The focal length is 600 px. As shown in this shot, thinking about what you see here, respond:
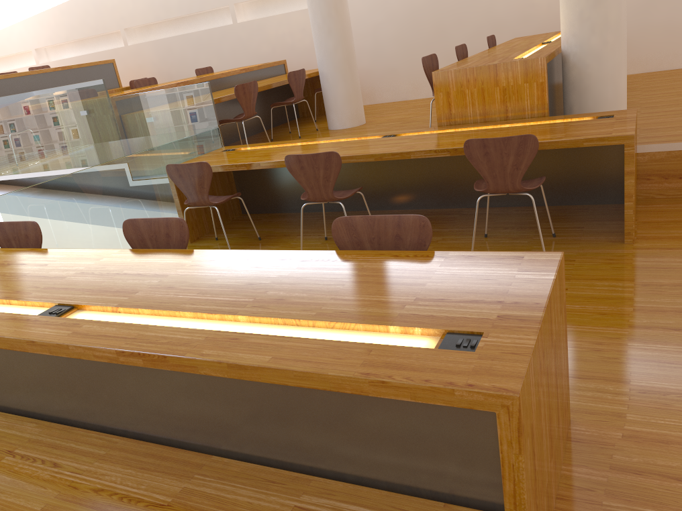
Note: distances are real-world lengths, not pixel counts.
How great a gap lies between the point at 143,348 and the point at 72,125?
4715 millimetres

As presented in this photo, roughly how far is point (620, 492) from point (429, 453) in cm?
71

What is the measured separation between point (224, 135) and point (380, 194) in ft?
9.44

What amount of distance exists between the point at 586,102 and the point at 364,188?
1704 mm

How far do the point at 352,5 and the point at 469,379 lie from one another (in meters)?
7.56

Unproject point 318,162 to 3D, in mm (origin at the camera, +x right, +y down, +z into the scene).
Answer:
(-135, -559, 3579)

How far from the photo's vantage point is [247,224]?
494cm

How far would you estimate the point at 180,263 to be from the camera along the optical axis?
230 centimetres

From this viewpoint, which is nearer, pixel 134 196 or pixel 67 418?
pixel 67 418

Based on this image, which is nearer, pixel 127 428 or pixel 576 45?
pixel 127 428

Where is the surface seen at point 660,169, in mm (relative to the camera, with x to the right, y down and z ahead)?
(2017, -544, 3755)

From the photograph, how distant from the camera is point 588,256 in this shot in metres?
3.21

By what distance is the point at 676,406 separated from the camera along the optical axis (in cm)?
197

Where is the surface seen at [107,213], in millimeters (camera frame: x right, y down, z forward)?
(-1632, -294, 4166)

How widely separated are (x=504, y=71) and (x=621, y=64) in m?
0.87

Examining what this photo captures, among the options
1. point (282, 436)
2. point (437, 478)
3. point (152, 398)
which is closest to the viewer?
point (437, 478)

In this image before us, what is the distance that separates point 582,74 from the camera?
13.6 ft

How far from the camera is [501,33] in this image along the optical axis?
7.26 metres

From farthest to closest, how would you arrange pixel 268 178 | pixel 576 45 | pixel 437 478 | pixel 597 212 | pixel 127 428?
pixel 268 178 → pixel 576 45 → pixel 597 212 → pixel 127 428 → pixel 437 478

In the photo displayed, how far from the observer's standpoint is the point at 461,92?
13.5 ft

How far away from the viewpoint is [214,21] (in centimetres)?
913

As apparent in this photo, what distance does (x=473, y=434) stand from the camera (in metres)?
1.26
